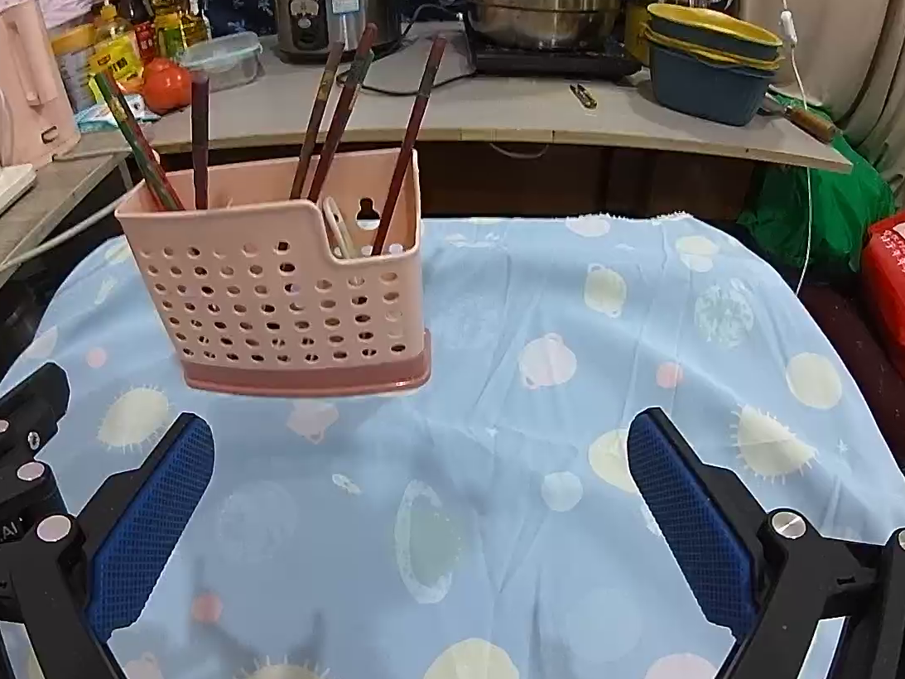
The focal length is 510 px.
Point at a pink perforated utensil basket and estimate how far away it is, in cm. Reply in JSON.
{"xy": [259, 307], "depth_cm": 30.1}
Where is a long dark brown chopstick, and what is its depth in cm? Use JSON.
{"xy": [439, 45], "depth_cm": 28.8}
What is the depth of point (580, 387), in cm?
33.4
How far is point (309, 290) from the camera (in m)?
0.294
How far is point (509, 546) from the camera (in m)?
0.250
